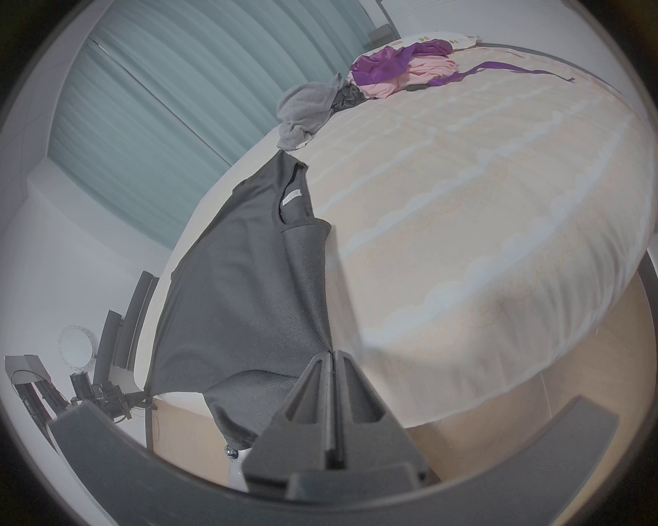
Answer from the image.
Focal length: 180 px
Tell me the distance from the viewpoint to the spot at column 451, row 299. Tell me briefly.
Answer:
I'd estimate 3.6 inches.
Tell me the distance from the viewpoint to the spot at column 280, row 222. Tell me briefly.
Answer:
I'd estimate 8.6 inches.
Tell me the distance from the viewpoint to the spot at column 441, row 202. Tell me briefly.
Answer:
I'd estimate 4.8 inches.
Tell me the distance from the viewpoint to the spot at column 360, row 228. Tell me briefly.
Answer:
I'd estimate 6.2 inches.
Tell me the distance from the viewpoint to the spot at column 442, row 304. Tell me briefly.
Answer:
I'd estimate 3.7 inches.
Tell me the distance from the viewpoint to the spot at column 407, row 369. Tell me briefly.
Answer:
I'd estimate 3.5 inches.
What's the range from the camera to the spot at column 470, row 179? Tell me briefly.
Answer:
The depth is 4.5 inches.
